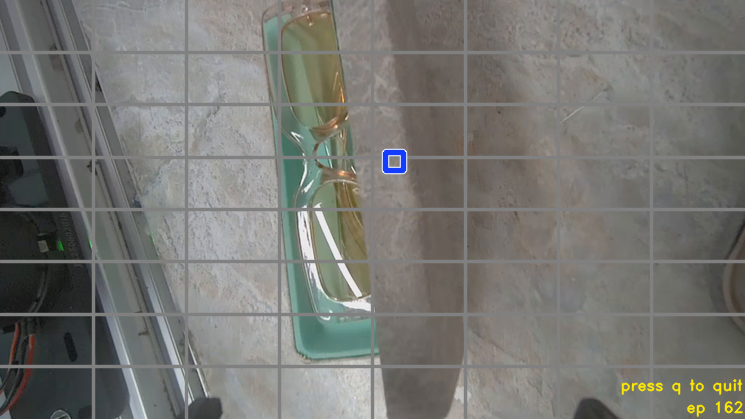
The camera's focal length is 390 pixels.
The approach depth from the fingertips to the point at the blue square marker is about 41 mm.
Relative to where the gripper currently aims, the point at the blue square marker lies 2 mm left and 43 mm up.
